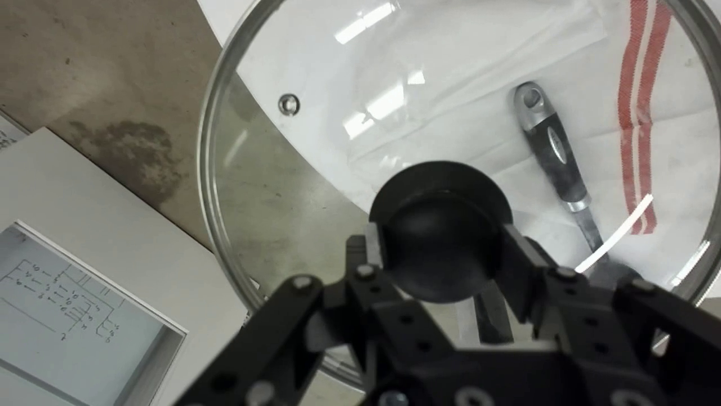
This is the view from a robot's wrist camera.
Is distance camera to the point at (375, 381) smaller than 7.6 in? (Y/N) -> Y.
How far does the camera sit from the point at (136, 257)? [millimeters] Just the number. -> 1343
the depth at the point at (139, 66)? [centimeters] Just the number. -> 117.8
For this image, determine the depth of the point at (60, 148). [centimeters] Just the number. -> 132.5
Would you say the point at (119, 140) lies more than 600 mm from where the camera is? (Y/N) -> Y.
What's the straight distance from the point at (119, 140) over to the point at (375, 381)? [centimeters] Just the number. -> 147.1
